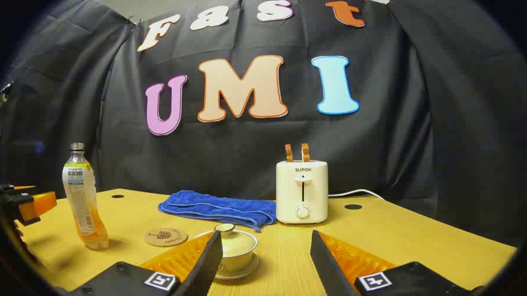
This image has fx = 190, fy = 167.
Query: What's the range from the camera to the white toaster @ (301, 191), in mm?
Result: 435 mm
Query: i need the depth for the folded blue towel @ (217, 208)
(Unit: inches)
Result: 19.3 in
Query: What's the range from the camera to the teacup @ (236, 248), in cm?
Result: 20.7 cm
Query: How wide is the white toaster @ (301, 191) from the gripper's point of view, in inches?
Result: 5.1 in
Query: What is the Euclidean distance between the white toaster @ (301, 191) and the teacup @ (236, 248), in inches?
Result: 10.2 in
